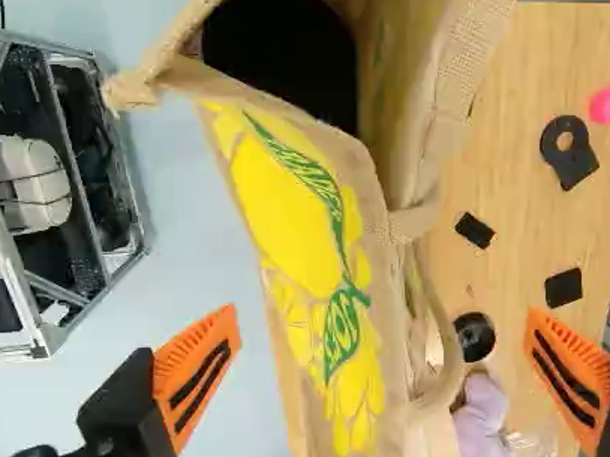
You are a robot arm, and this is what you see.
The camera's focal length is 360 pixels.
| 3D distance between pixel 427,165 and pixel 372,318 | 0.114 metres. |
| range to pixel 427,165 | 0.185 metres. |
| pixel 435,102 camera range | 0.172 metres. |
| pixel 251,397 to pixel 239,228 depth separation | 0.206 metres. |
| nearer to lens (pixel 372,318 / pixel 567,128) | Pixel 372,318. |
